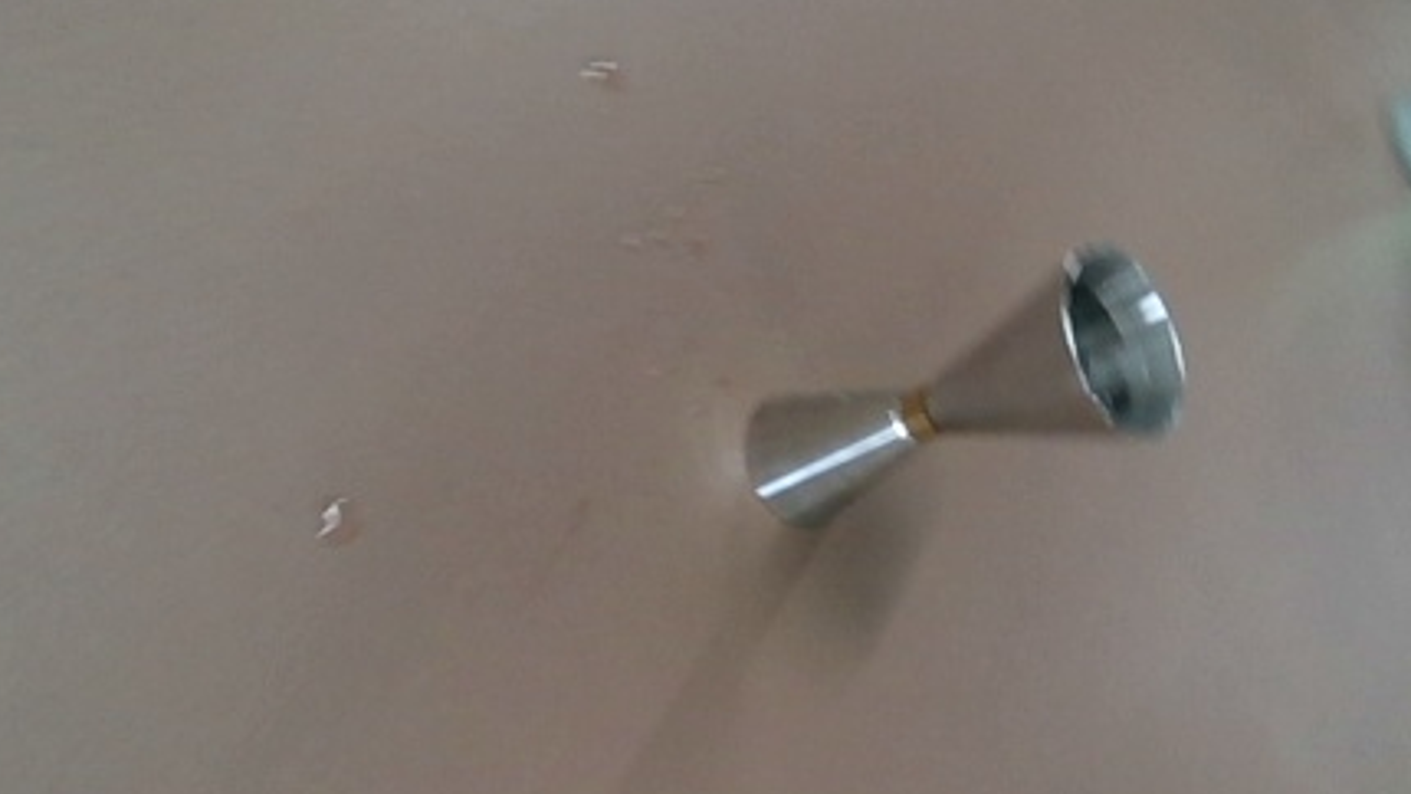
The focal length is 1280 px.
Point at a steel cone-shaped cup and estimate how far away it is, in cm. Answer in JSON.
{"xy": [1084, 355], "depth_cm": 30.3}
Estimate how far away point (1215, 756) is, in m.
0.50
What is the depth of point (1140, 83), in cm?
58.5
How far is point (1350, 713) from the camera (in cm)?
58.4
